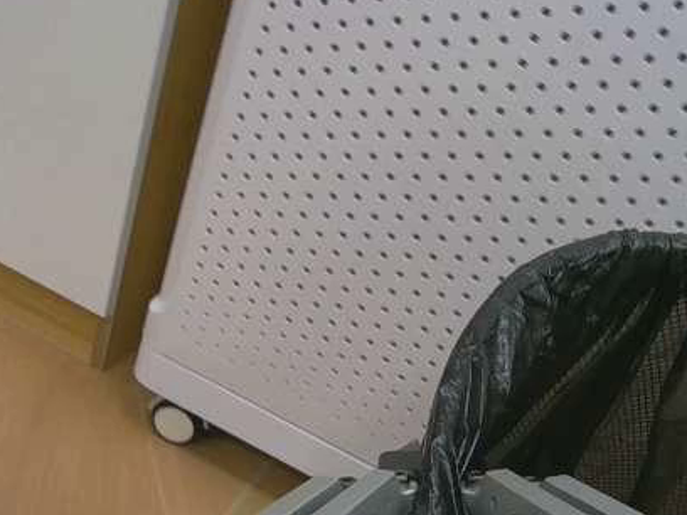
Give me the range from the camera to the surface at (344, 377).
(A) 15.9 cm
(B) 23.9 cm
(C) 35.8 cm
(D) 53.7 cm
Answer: (D)
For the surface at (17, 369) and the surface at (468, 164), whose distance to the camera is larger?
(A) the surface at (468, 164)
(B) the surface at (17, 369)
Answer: (B)
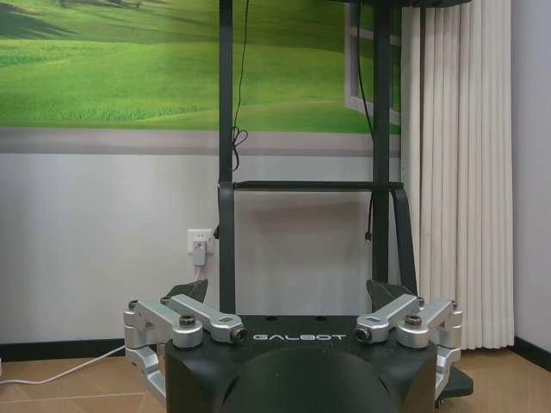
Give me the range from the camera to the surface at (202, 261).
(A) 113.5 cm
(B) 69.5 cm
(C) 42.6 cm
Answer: (A)
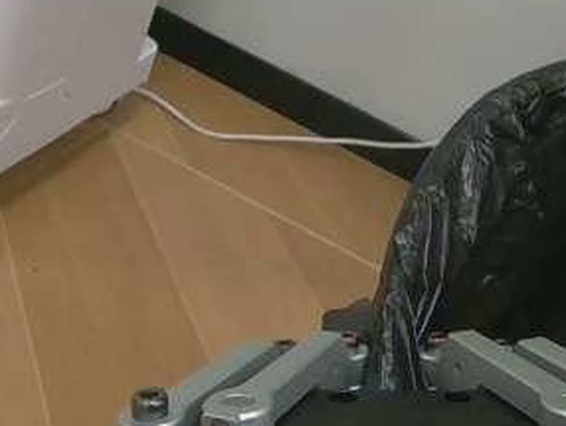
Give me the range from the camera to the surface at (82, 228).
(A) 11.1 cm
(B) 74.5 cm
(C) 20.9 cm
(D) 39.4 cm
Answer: (B)
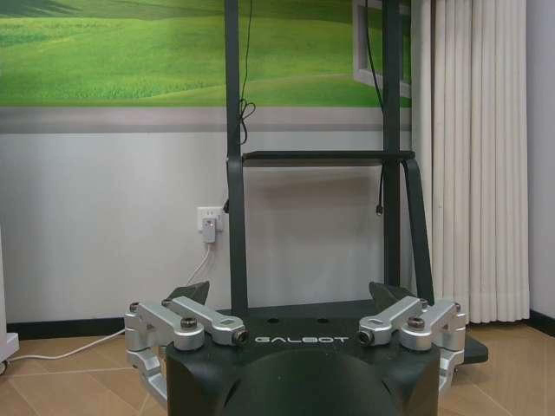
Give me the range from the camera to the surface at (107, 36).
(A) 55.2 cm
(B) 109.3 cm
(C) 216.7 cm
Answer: (B)
